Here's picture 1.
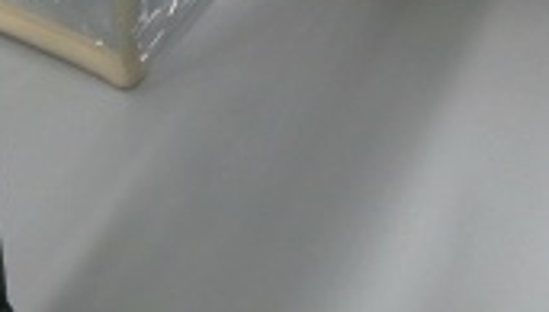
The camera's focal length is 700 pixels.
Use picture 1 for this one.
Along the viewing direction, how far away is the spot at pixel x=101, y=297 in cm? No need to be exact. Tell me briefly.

20 centimetres.

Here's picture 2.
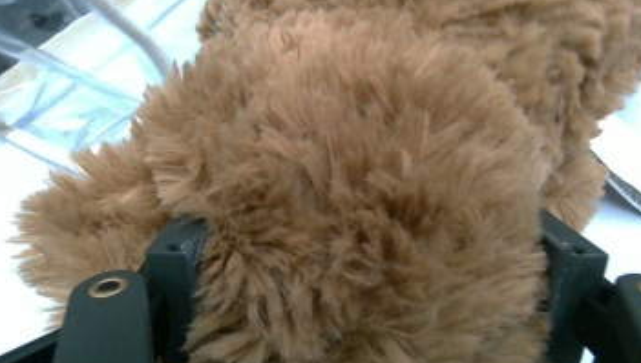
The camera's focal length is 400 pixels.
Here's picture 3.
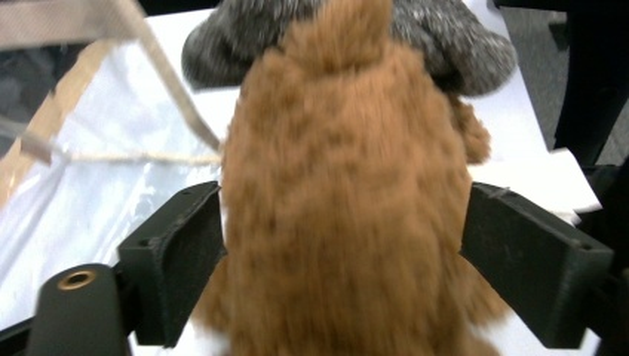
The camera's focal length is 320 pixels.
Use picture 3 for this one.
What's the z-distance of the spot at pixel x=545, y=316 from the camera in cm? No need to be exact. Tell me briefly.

Roughly 7 centimetres.

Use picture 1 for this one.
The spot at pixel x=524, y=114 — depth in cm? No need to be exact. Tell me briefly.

24 centimetres.

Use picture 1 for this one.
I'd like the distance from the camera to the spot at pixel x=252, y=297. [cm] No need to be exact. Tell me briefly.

Somewhere near 20 centimetres.

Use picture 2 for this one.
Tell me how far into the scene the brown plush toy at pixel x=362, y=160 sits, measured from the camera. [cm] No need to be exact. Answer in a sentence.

Its depth is about 7 centimetres.

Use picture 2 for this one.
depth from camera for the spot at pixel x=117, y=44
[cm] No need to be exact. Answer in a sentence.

It's 34 centimetres away.

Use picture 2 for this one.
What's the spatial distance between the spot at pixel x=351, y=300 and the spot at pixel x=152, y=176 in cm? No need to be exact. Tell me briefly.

Somewhere around 5 centimetres.

